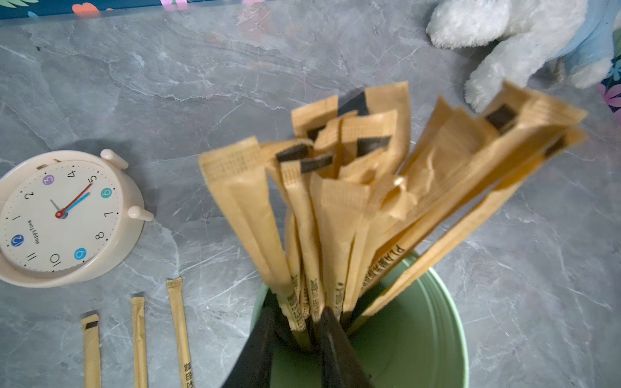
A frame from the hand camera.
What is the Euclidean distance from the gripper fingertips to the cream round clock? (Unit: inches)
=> 10.1
